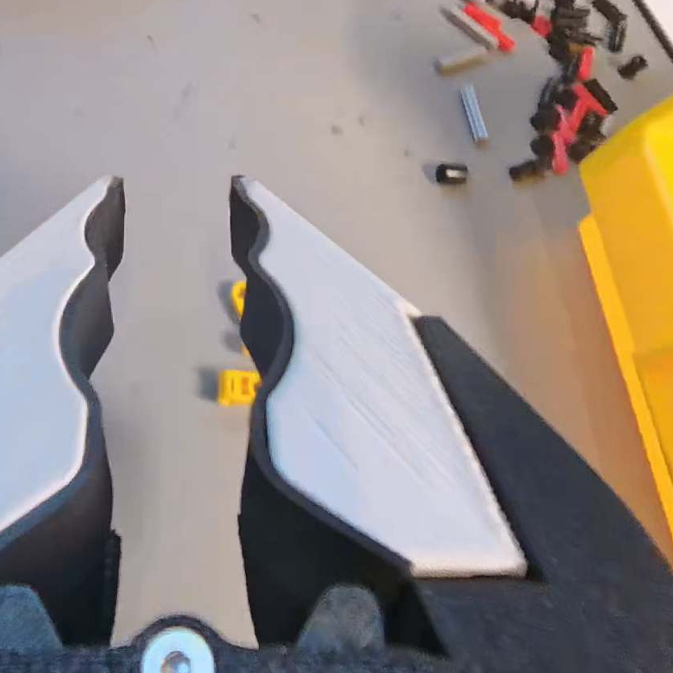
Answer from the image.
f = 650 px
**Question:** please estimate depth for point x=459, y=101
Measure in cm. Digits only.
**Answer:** 25.4

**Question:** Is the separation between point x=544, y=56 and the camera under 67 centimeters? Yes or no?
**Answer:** yes

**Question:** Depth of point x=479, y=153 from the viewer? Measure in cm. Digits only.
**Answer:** 25.0

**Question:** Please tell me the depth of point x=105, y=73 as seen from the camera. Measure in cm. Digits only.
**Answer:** 19.8

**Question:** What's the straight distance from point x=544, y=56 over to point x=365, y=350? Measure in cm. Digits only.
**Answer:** 23.4

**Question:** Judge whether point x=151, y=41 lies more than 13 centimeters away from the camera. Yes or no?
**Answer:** yes

